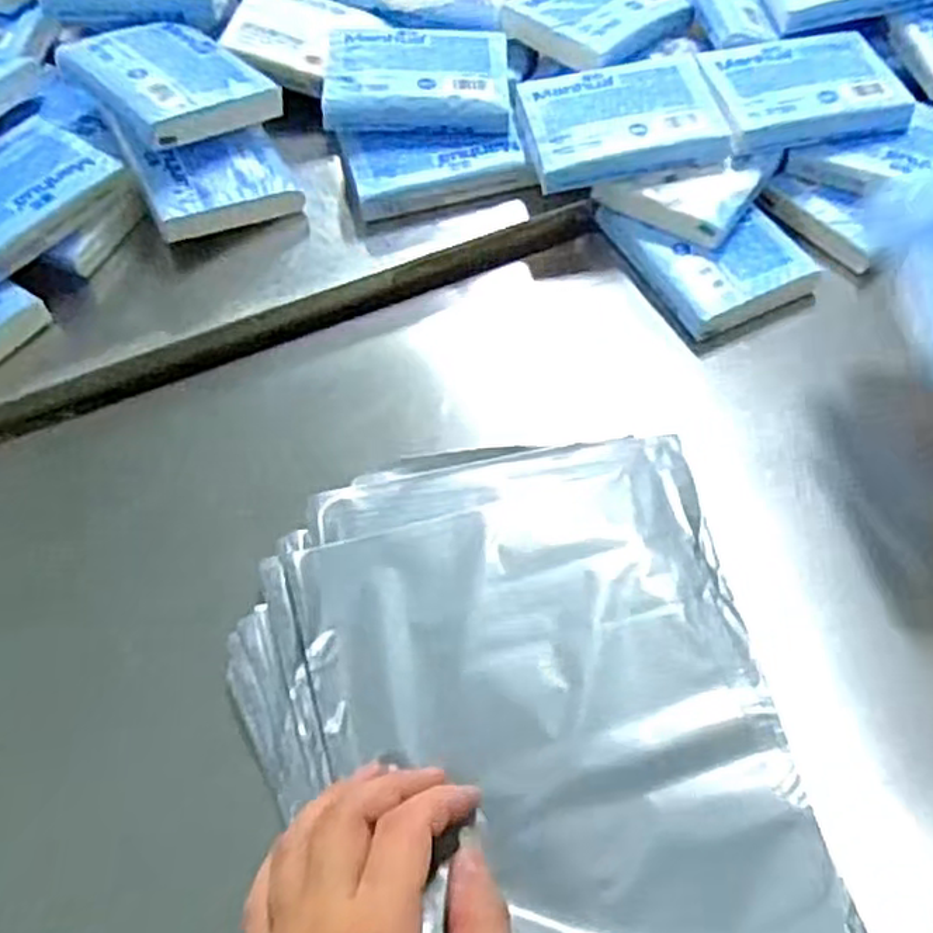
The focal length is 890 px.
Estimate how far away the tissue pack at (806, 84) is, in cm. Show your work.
Opposite edges: (722, 113), (903, 83)
True span ~ 11.6 cm
Apparent span = sqrt((903 - 722)**2 + (113 - 83)**2) = 183 px
Distance from the camera = focal length * true span / apparent span = 890 * 11.6 / 183 = 56.4 cm
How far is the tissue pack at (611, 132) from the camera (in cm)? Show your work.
Opposite edges: (522, 142), (719, 105)
True span ~ 12.4 cm
Apparent span = sqrt((719 - 522)**2 + (142 - 105)**2) = 200 px
Distance from the camera = focal length * true span / apparent span = 890 * 12.4 / 200 = 55.2 cm
